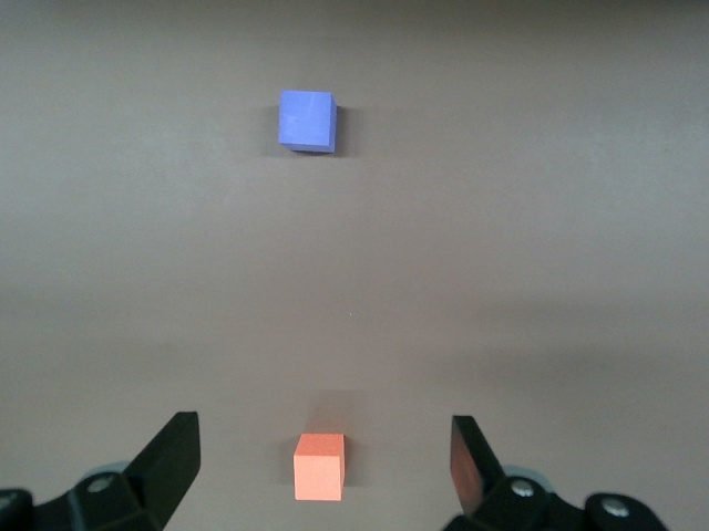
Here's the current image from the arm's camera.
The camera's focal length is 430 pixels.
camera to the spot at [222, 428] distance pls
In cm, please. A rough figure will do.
roughly 61 cm
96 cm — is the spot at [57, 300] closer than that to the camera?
yes
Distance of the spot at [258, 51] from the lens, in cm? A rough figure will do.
roughly 54 cm
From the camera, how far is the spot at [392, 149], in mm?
roughly 553 mm
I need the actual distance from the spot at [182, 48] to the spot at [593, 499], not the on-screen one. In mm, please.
roughly 628 mm
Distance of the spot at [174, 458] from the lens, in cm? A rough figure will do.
roughly 13 cm
